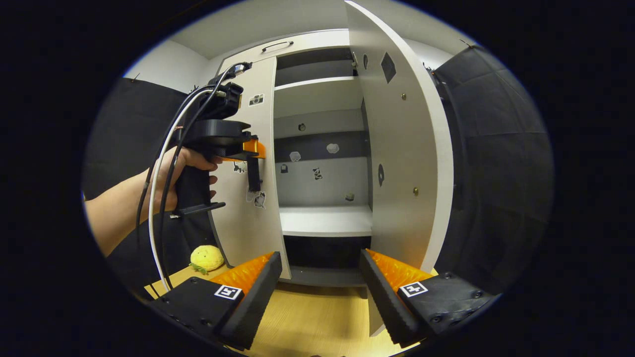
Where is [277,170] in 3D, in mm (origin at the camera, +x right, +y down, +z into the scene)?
(-181, -60, 677)

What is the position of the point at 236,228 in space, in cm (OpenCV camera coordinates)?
(-23.6, 15.1, 39.9)

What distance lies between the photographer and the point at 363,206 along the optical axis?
0.590 meters

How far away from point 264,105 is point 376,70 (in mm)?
316

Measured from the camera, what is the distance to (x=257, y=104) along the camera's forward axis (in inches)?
14.59

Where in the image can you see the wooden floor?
(307, 322)

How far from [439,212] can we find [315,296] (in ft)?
1.821

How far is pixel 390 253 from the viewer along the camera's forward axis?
19.3 centimetres

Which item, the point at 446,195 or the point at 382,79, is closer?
the point at 446,195

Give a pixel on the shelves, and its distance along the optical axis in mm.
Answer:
(325, 220), 469 mm

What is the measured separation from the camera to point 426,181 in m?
0.101

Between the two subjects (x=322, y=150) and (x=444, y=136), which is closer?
(x=444, y=136)

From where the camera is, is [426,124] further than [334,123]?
No

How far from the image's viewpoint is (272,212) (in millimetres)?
401

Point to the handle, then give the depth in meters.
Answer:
(254, 181), 0.352 meters

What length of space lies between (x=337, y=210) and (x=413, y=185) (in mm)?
453

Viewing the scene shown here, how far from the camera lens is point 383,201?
250mm

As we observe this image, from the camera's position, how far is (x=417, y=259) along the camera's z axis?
10.4cm

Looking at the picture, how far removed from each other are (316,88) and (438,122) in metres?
0.436

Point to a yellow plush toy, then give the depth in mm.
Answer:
(207, 258), 505 mm

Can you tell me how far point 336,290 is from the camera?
0.444 meters
